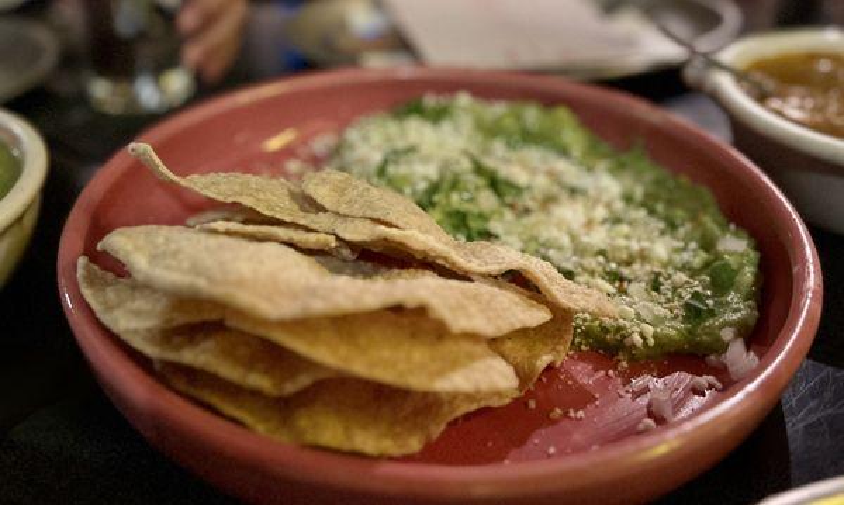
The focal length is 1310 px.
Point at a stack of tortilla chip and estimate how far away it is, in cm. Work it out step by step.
Pixel: (331, 308)
Edge pixels: (82, 275), (567, 346)
Size in the image = sqrt((567 - 82)^2 + (346 - 275)^2) = 490 px
Actual size ≈ 11.3 cm
Distance = focal length * actual size / size in the image = 1310 * 11.3 / 490 = 30.2 cm
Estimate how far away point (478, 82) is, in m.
0.463
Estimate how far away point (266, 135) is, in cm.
44.7
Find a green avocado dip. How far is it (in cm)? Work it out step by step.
Pixel: (568, 215)
Edge pixels: (362, 118), (754, 312)
Size in the image = sqrt((754 - 362)^2 + (312 - 118)^2) = 437 px
Actual size ≈ 13.2 cm
Distance = focal length * actual size / size in the image = 1310 * 13.2 / 437 = 39.6 cm
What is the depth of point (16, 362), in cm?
35.1
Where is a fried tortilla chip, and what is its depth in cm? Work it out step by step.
Pixel: (374, 232)
Edge pixels: (130, 148), (615, 308)
Size in the image = sqrt((615 - 130)^2 + (308 - 148)^2) = 511 px
Actual size ≈ 13.0 cm
Distance = focal length * actual size / size in the image = 1310 * 13.0 / 511 = 33.3 cm
